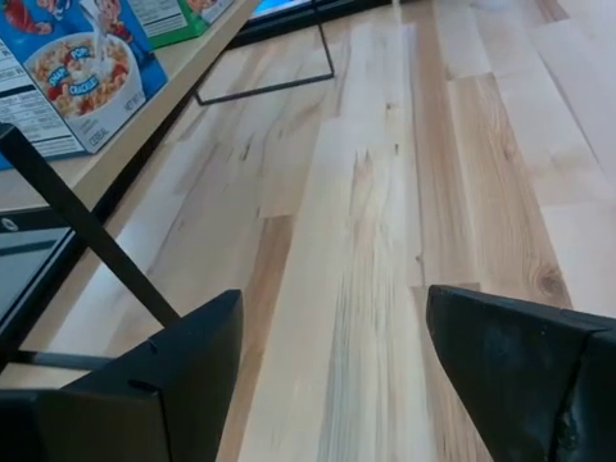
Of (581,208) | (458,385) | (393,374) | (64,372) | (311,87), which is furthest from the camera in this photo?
(311,87)

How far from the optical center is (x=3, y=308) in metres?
0.36

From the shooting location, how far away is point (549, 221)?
0.882 feet

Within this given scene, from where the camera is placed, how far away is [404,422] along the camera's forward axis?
205mm

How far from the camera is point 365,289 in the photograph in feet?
0.90

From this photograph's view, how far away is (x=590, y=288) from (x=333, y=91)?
1.202ft

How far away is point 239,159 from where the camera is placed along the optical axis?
0.46 meters

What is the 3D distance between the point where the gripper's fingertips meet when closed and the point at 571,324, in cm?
5.6

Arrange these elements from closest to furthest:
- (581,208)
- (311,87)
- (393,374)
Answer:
(393,374), (581,208), (311,87)

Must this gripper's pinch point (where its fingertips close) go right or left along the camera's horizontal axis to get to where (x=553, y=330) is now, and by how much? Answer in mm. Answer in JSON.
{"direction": "right", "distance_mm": 33}

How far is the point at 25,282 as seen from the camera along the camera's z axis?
0.38m

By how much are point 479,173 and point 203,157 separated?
30.8 centimetres

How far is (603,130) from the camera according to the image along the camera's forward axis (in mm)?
315

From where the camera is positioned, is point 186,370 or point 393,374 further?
point 393,374

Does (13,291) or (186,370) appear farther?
(13,291)

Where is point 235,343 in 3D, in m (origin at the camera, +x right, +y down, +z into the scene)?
(-0.017, 0.026, 0.096)

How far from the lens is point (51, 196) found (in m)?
0.16

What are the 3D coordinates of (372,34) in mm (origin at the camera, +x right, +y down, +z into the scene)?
(93, -285, 605)

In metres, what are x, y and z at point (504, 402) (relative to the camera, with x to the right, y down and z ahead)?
(0.035, 0.030, 0.074)

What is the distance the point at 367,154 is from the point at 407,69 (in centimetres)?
16.7

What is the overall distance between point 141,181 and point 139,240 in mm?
121

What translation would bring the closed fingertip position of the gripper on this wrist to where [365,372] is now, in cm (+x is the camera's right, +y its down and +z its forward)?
(2.5, 5.9, 12.1)

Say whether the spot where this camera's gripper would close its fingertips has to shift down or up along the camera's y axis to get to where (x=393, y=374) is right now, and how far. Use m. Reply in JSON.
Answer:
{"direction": "down", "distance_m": 0.057}

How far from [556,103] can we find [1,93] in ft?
1.28

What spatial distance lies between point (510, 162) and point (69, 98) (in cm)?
29.5

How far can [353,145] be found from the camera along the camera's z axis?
407 millimetres

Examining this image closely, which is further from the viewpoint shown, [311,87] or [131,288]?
[311,87]
